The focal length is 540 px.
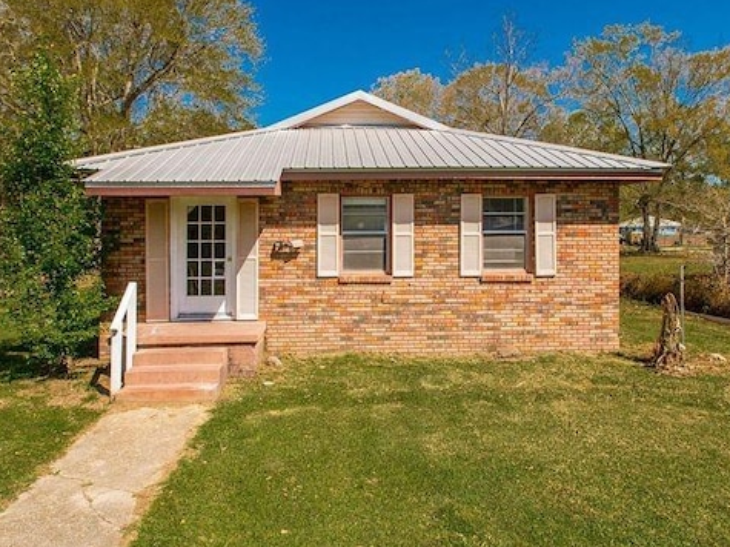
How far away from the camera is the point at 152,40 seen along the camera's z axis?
19778 millimetres

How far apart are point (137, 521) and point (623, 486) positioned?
374 cm

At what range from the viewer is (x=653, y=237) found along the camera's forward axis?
33.8 meters

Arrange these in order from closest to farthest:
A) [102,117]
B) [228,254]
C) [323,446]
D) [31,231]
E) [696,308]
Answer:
[323,446] → [31,231] → [228,254] → [696,308] → [102,117]

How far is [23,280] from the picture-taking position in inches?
285

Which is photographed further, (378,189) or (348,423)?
(378,189)

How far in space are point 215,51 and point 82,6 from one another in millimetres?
4497

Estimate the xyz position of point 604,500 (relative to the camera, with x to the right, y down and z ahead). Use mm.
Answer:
(1852, 1746, 4079)

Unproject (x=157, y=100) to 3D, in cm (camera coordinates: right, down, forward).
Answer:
(-791, -663, 2075)

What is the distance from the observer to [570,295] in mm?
8876

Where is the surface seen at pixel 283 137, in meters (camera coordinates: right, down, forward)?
(-1.66, -2.79, 11.00)

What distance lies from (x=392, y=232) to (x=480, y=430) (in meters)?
4.04

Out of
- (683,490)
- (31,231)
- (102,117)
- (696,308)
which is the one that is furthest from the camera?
(102,117)

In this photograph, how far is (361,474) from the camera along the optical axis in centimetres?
461

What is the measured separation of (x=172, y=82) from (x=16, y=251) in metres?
15.5

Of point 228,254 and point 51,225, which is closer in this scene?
point 51,225

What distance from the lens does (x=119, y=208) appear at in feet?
27.9

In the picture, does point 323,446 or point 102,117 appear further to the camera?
point 102,117

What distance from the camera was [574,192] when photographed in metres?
8.77

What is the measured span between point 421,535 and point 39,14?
69.9 feet

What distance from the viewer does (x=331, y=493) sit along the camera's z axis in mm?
4276

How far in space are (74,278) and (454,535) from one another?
20.9ft

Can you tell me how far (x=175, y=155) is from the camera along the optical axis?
957cm
